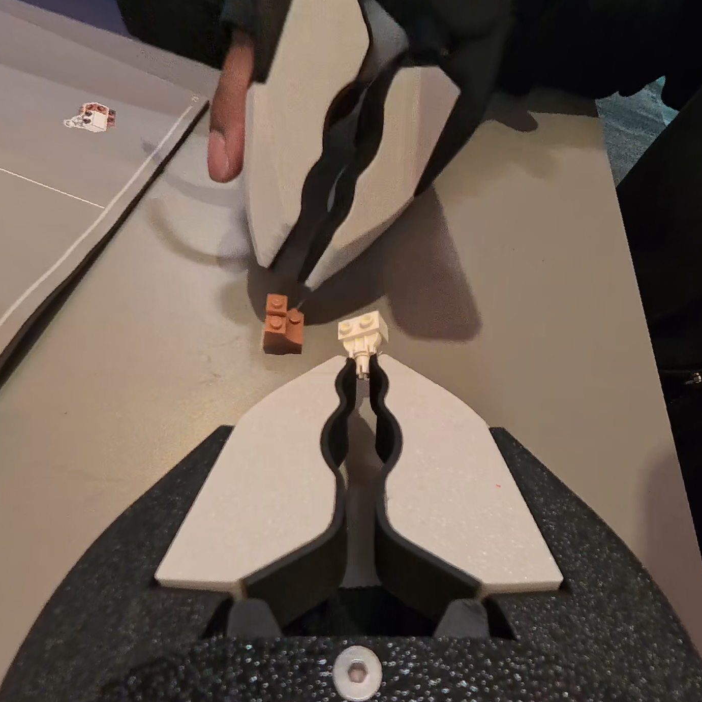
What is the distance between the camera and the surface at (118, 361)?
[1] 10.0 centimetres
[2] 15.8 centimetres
2
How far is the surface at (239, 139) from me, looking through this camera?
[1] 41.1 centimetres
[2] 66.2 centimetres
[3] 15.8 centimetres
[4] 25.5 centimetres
3
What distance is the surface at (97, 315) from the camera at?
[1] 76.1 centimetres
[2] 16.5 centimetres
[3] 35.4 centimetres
2
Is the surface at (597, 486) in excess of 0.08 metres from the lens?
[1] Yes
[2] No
1
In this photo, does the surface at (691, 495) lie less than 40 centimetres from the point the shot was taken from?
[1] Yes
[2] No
1
